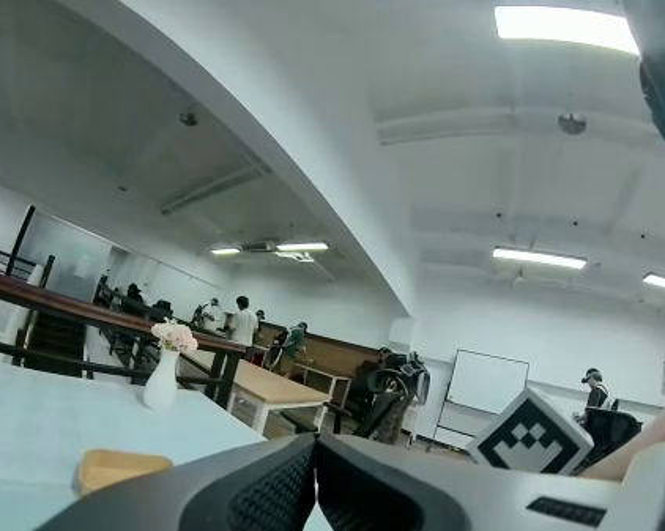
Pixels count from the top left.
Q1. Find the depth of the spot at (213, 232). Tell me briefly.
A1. 19.1 ft.

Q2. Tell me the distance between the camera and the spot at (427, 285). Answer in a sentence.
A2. I'd estimate 14.6 ft.

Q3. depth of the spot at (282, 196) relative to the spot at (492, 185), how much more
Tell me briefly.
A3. About 4.2 ft further away.

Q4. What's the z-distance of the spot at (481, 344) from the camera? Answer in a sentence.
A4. The spot at (481, 344) sits about 11.8 ft away.

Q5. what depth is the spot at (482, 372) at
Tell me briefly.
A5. 10.9 ft from the camera.

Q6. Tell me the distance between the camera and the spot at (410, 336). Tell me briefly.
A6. Close to 13.2 ft.

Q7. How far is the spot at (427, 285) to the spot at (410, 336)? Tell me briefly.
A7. About 3.5 ft.

